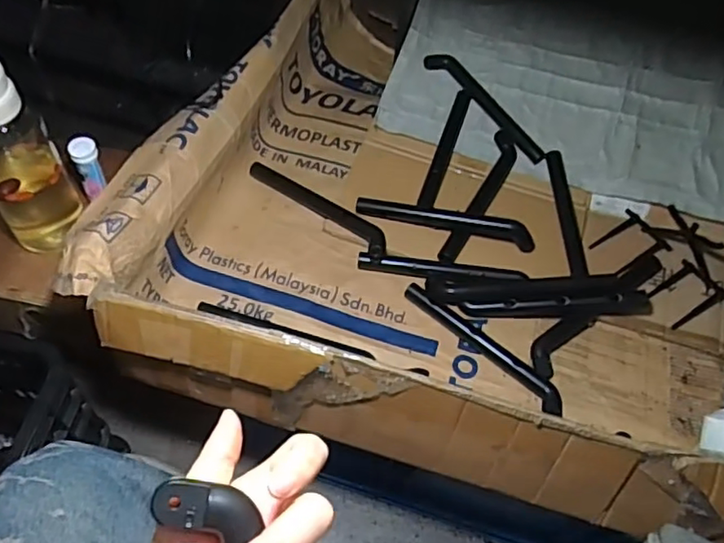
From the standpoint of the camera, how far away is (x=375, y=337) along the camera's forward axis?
0.781m

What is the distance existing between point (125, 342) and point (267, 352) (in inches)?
5.98

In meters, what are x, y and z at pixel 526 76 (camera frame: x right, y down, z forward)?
(0.252, -0.300, 0.938)

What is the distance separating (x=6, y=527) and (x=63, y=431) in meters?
0.264

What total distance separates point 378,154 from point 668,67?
457 millimetres

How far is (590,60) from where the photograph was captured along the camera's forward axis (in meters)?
0.942

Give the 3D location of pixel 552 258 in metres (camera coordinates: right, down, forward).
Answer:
(0.259, -0.018, 0.831)

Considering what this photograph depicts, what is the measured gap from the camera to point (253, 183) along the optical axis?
858 millimetres

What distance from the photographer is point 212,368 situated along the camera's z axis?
2.091ft

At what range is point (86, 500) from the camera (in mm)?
438

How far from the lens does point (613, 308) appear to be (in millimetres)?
766

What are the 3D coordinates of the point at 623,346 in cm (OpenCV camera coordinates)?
(33.9, 9.7, 79.3)

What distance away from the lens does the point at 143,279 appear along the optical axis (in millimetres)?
719

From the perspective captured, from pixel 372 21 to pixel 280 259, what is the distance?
0.546m

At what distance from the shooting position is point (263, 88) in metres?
0.839

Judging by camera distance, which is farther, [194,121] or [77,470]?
[194,121]

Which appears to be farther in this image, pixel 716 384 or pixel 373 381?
pixel 716 384

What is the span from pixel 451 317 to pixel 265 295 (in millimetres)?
242

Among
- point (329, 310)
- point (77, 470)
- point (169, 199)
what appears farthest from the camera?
point (329, 310)

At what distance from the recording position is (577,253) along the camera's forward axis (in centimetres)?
83.8

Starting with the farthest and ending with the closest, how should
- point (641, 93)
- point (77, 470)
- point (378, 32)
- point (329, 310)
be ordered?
point (378, 32), point (641, 93), point (329, 310), point (77, 470)

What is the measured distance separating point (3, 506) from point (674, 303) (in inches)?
30.21

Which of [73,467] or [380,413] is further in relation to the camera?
[380,413]
